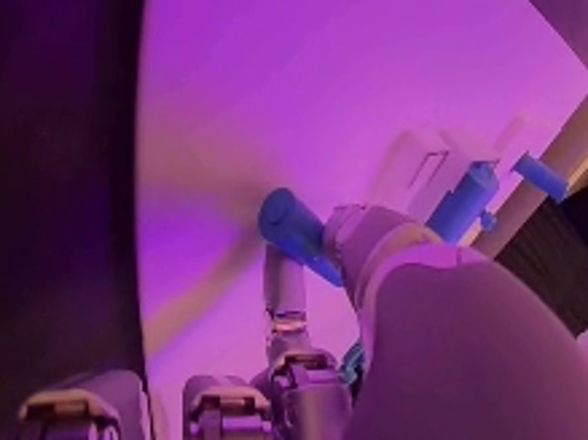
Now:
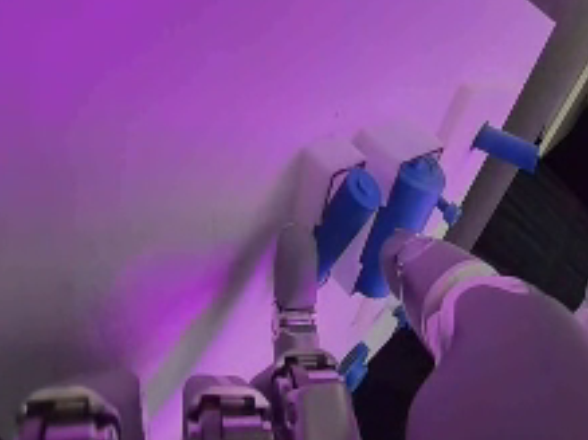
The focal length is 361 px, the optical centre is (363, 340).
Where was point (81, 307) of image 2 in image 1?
[240, 186]
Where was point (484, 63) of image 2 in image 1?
[536, 101]
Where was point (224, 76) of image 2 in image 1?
[384, 57]
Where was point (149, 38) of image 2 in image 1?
[357, 13]
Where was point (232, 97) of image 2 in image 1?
[383, 74]
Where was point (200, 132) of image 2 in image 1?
[358, 90]
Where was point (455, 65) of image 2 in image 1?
[515, 98]
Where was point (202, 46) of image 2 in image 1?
[381, 32]
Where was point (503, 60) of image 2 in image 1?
[550, 102]
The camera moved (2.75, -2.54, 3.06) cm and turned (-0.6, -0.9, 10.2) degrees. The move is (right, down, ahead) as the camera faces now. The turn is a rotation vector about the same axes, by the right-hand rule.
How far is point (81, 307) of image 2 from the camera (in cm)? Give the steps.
Same point in image 1: (240, 186)
Lens distortion: too large to triangulate
Depth ≈ 7.3 cm
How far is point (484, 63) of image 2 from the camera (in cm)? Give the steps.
Same point in image 1: (536, 101)
Lens distortion: too large to triangulate
Depth ≈ 17.9 cm
